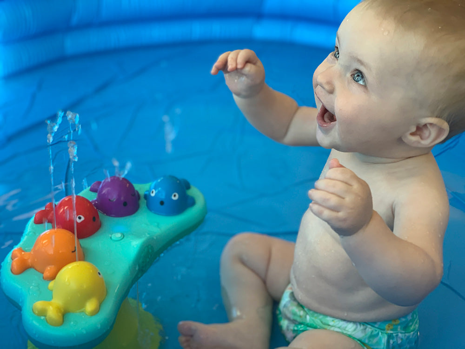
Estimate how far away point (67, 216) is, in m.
0.90
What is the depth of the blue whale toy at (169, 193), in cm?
98.1
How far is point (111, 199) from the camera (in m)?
0.96
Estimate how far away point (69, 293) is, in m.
0.74
